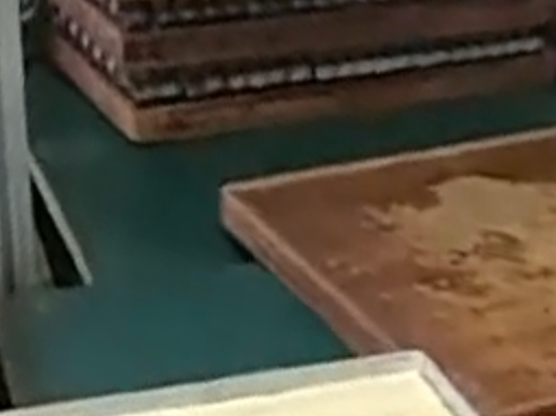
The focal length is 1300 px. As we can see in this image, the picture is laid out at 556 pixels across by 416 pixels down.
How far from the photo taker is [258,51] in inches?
49.68

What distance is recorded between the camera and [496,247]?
3.322 feet

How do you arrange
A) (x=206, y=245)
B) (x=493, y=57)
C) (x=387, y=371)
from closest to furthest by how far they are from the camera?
(x=387, y=371)
(x=206, y=245)
(x=493, y=57)

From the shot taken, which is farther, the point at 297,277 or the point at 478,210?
the point at 478,210

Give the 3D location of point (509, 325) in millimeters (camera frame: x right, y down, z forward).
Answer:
(161, 82, 903)

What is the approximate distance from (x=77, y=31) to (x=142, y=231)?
342 millimetres

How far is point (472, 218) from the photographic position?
1057 mm

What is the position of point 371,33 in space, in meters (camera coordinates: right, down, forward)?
(0.094, -0.174, 1.292)

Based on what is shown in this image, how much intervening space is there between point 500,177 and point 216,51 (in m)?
0.30

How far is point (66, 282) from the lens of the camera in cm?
101.6

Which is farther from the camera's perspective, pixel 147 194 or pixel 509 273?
pixel 147 194

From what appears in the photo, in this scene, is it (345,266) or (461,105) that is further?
(461,105)

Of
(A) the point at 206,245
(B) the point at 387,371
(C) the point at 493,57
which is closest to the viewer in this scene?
(B) the point at 387,371

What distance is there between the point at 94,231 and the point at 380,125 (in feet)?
1.33

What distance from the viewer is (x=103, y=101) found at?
124.8 cm

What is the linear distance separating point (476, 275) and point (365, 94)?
410 millimetres

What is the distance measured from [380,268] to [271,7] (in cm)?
36.2

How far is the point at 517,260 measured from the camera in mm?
995

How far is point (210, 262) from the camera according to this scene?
1.02 meters

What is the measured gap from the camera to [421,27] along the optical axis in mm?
1324

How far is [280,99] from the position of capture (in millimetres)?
1241

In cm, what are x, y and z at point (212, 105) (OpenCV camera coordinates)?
(-6.1, -9.5, 121.2)

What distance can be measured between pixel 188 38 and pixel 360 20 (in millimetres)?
182
